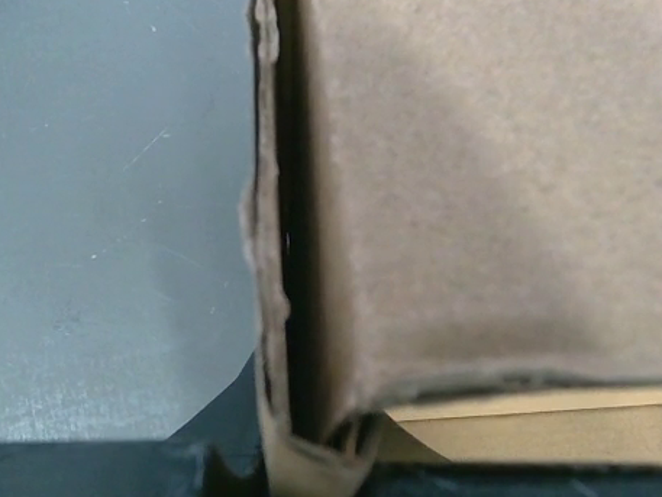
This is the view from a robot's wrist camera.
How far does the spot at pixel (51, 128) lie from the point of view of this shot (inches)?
8.4 in or so.

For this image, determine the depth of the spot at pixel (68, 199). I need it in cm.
21.0 cm.

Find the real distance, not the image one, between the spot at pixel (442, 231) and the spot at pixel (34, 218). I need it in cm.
18.3 cm or so.

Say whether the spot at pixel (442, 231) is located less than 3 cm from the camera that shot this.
no

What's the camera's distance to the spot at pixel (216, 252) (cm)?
Roughly 21.2 cm.

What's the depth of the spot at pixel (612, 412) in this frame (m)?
The depth is 0.212 m.

